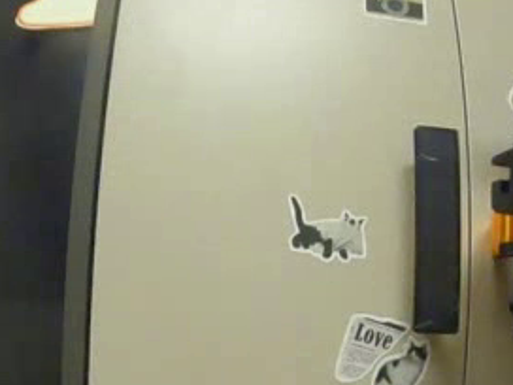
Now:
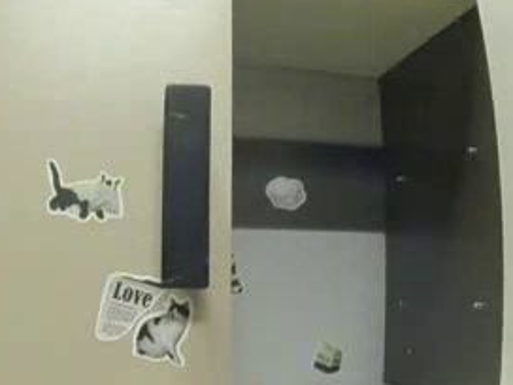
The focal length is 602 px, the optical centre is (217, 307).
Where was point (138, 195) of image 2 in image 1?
[383, 236]
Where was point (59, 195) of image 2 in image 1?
[302, 232]
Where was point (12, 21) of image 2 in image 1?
[240, 46]
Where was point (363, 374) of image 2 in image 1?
out of view
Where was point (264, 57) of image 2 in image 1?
hidden
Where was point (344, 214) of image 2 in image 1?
out of view
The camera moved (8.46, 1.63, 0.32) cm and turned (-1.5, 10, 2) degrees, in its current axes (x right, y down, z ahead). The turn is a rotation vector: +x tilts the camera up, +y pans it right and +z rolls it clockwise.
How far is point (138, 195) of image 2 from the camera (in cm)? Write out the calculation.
Same point in image 1: (383, 236)
Lens distortion: too large to triangulate
Depth by eye: about 37.1 cm
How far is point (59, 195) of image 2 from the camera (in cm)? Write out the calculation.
Same point in image 1: (302, 232)
Lens distortion: too large to triangulate
Depth by eye: about 36.2 cm
